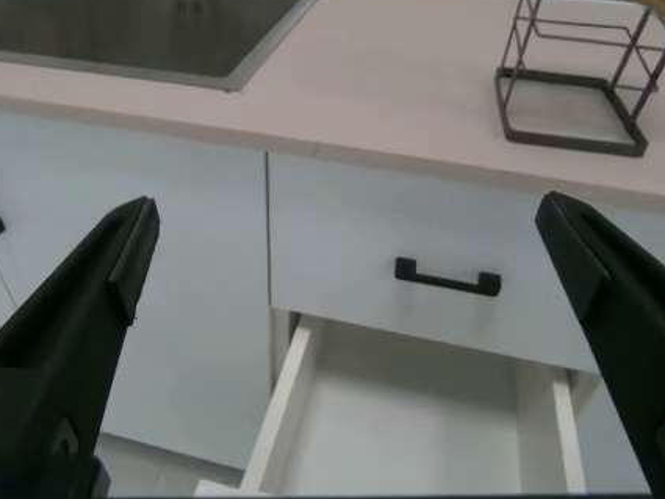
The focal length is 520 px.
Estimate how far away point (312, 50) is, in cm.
60.8
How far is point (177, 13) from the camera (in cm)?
84.7
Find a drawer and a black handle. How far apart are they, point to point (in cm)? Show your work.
Drawer: pixel (407, 415), depth ~ 69.6 cm
Black handle: pixel (484, 288), depth ~ 49.1 cm
Offset in the image plane ~ 19.1 cm
Depth offset = 69.6 - 49.1 = 20.5 cm
Total distance = sqrt(offset in the image plane**2 + depth offset**2) = sqrt(19.1**2 + 20.5**2) = 28.0 cm
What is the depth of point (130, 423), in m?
0.86
